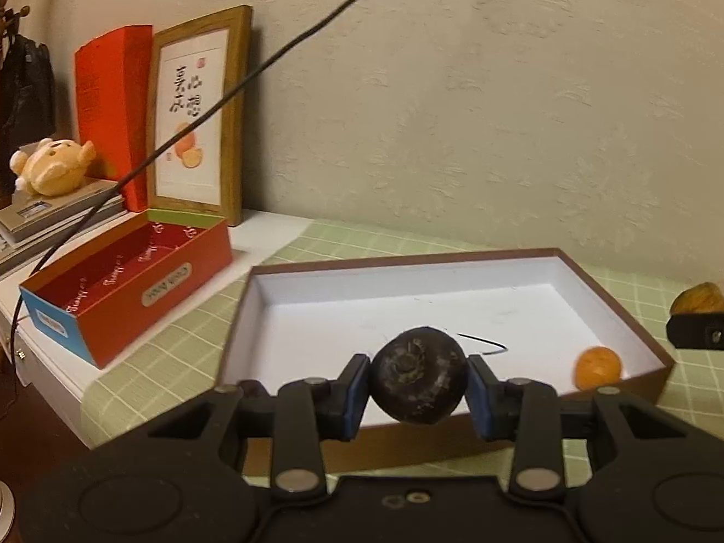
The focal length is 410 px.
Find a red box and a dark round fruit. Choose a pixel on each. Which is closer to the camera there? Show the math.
Red box: pixel (125, 286), depth ≈ 31.5 cm
Dark round fruit: pixel (418, 373), depth ≈ 13.0 cm
Depths: 13.0 < 31.5
Closer to the camera: dark round fruit
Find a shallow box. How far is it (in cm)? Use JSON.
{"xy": [302, 319], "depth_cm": 38.3}
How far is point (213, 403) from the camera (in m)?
0.084
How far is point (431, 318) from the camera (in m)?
0.392
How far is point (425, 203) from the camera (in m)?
0.572
